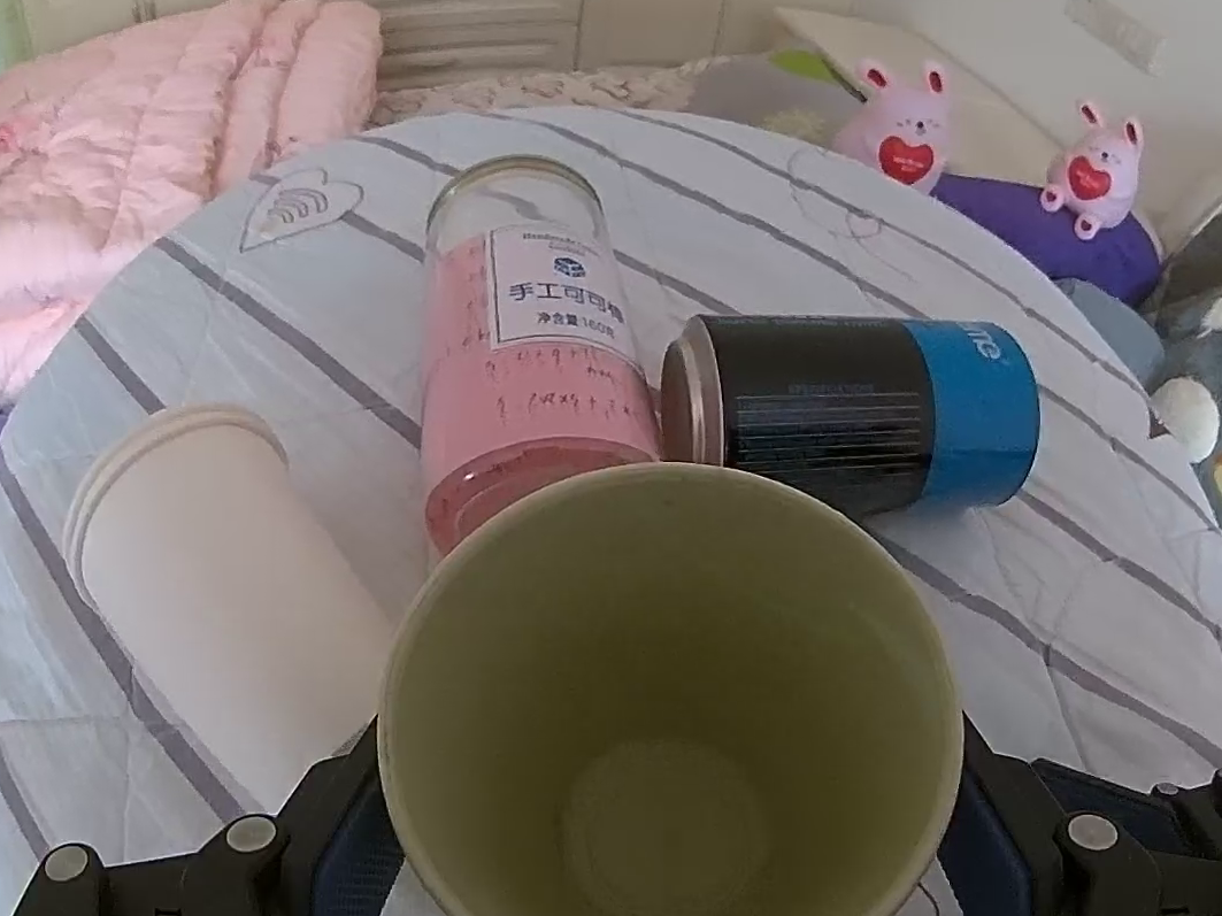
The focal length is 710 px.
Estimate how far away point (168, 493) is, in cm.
13.2
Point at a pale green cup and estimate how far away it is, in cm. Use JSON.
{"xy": [671, 732], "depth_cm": 13.9}
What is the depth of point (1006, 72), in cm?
118.8
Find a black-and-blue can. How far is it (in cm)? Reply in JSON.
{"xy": [876, 416], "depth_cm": 18.9}
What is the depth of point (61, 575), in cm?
17.2
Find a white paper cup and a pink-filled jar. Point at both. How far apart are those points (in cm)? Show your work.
White paper cup: at (193, 546), depth ≈ 13.2 cm
Pink-filled jar: at (531, 379), depth ≈ 16.8 cm
Offset across the image ≈ 8.2 cm
Depth offset = 16.8 - 13.2 = 3.6 cm
Straight-line distance = √(offset across the image² + depth offset²) = √(8.2² + 3.6²) = 9.0 cm
